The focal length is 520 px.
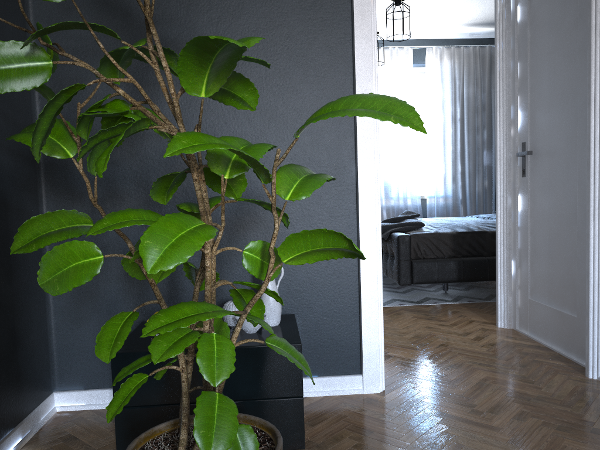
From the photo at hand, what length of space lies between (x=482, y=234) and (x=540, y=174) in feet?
4.38

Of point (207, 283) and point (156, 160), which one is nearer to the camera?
point (207, 283)

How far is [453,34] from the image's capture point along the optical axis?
7013 mm

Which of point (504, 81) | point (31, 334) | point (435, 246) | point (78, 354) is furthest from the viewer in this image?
point (435, 246)

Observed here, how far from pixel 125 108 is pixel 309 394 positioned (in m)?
1.56

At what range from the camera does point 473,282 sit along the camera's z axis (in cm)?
500

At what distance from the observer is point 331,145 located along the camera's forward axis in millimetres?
2285

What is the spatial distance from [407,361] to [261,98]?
5.09 ft

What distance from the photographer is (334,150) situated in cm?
229

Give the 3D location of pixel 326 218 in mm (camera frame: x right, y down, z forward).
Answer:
(116, -67, 2307)

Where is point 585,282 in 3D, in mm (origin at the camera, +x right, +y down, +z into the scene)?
(1414, 242, 2572)

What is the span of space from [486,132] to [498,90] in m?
3.87

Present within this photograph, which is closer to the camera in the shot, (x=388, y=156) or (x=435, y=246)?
(x=435, y=246)

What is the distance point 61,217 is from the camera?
1362 millimetres

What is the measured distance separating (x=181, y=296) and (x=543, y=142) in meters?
2.15

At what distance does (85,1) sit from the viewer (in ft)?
7.14

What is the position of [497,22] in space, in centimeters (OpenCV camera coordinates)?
(123, -131, 323)

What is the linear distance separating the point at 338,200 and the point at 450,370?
1059mm

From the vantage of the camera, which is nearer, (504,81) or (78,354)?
(78,354)

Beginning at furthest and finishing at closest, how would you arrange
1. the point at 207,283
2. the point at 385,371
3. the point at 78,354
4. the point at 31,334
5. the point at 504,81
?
the point at 504,81
the point at 385,371
the point at 78,354
the point at 31,334
the point at 207,283

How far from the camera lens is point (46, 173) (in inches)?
87.2

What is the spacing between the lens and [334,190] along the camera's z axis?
7.54 feet

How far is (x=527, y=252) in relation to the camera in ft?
10.3
